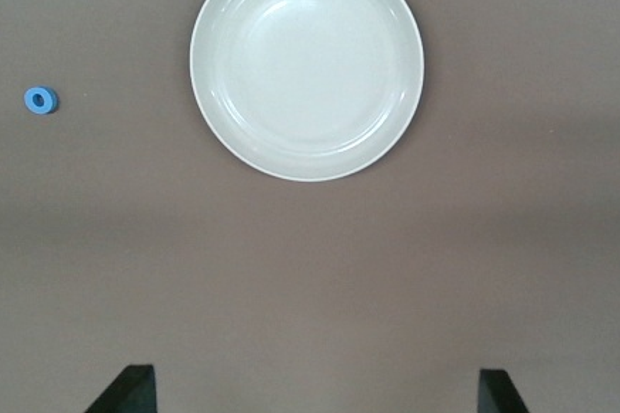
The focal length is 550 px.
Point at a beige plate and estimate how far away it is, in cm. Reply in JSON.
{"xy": [305, 63], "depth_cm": 48.3}
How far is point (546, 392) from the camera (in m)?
0.601
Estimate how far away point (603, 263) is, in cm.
54.9
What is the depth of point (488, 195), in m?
0.525
